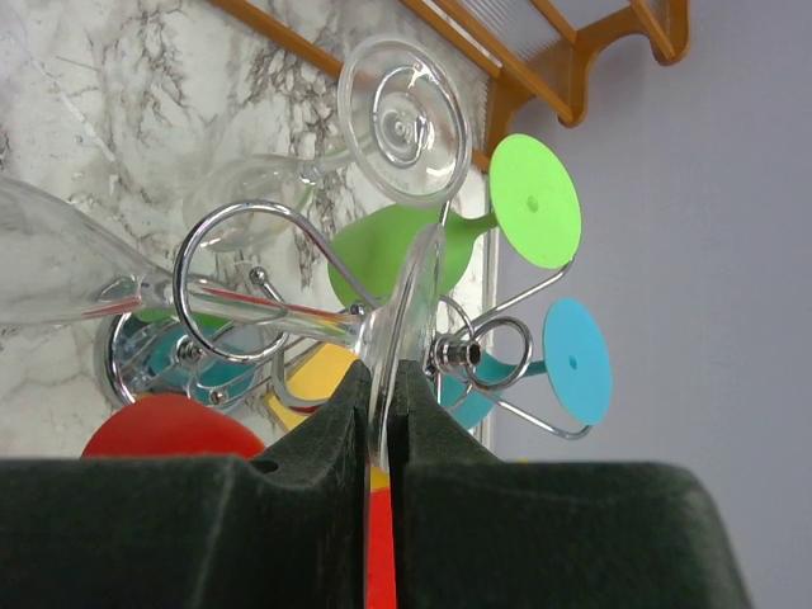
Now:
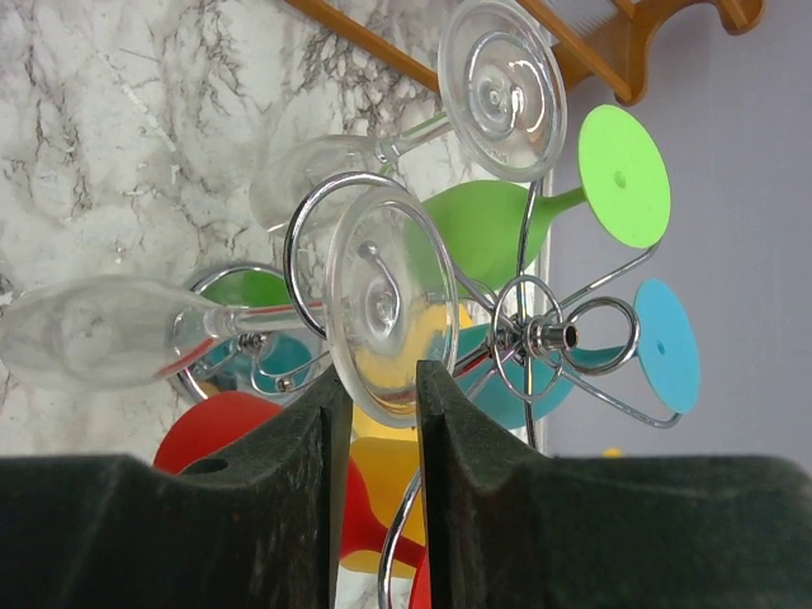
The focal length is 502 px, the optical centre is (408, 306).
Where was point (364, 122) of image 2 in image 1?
[312, 136]
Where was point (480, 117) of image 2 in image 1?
[384, 146]
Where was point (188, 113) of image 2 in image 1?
[128, 123]
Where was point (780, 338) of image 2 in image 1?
[705, 350]
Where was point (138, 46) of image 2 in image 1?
[76, 54]
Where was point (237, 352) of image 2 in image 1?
[176, 363]
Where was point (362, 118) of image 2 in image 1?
[309, 132]
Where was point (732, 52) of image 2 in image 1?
[664, 81]
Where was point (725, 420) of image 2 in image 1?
[656, 428]
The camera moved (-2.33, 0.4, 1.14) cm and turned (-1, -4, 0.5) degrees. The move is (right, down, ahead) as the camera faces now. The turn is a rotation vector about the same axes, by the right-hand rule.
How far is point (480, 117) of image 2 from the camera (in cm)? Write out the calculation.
Same point in image 1: (384, 146)
Lens distortion: small
Without the rotation = (384, 146) rotated by (1, 4, -0.5) degrees = (418, 137)
Parallax in x = 418 − 480 = -62 px
Pixels from centre = 418 − 408 = 10 px
Depth = (focal length × move right − pixels from centre × move ahead) / parallax = (502 × (-2.33) − 10 × 1.14) / (-62) = (-1169.66 − 11.4) / (-62) = -1181.06 / (-62) = 19.0 cm
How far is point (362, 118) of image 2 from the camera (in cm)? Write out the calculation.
Same point in image 1: (309, 132)
Lens distortion: small
Without the rotation = (309, 132) rotated by (1, 4, -0.5) degrees = (343, 125)
Parallax in x = 343 − 362 = -19 px
Pixels from centre = 343 − 408 = -65 px
Depth = (focal length × move right − pixels from centre × move ahead) / parallax = (502 × (-2.33) − (-65) × 1.14) / (-19) = (-1169.66 − (-74.1)) / (-19) = -1095.56 / (-19) = 57.7 cm
